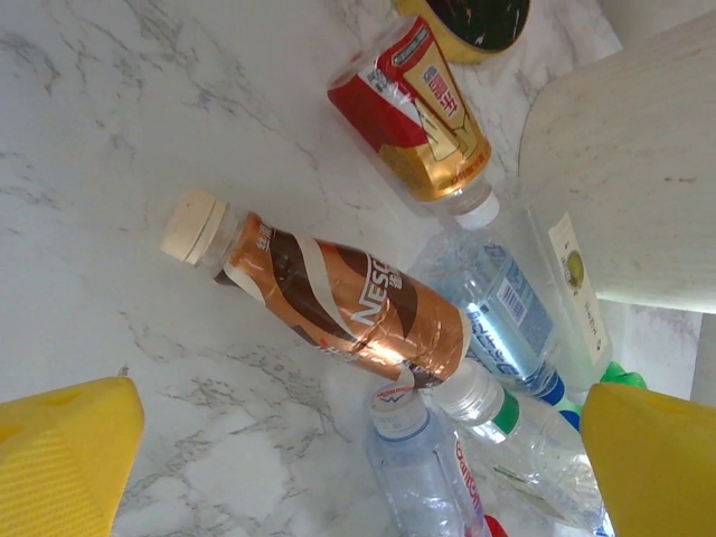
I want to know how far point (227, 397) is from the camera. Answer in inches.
8.9 in

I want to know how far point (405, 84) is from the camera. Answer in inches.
8.8 in

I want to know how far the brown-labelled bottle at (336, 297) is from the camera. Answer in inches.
8.1 in

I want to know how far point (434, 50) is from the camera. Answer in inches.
9.2 in

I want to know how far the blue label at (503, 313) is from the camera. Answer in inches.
10.7 in

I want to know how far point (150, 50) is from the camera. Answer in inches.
8.0 in

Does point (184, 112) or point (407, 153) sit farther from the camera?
point (407, 153)

